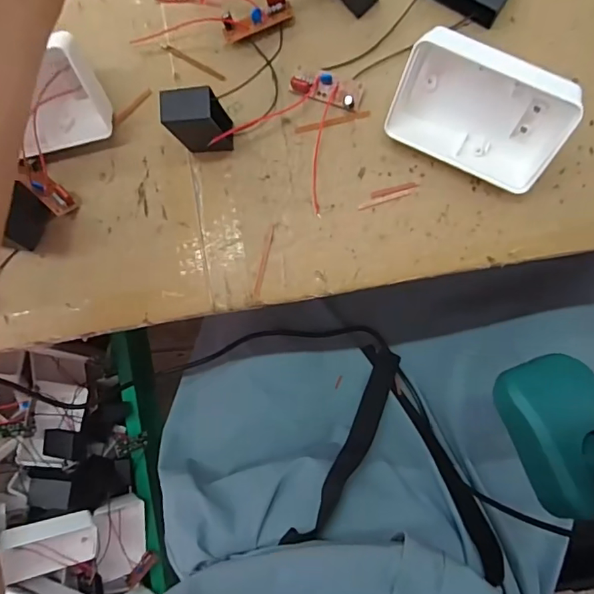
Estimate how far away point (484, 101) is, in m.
0.246
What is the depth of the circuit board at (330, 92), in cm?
28.9
